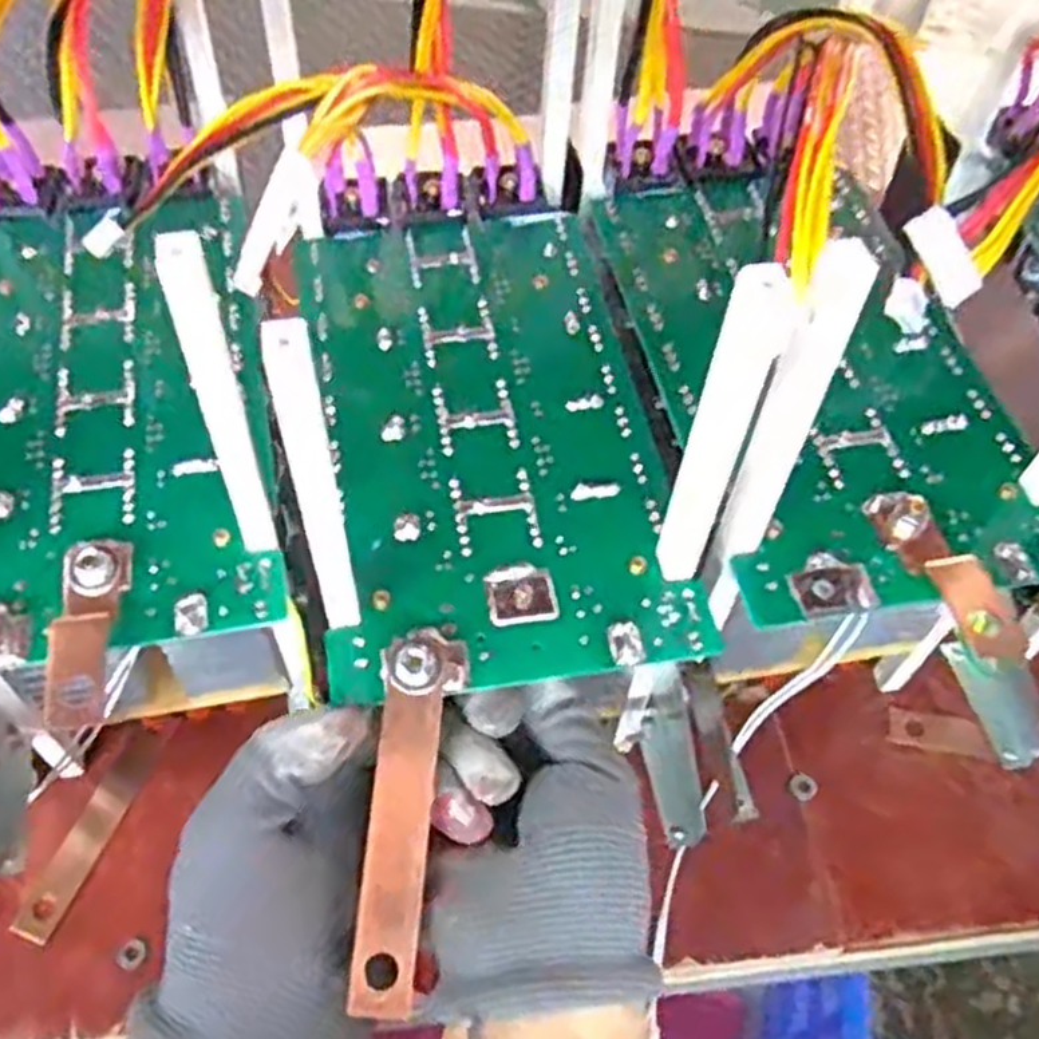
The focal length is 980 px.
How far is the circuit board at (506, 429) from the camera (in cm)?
38.1
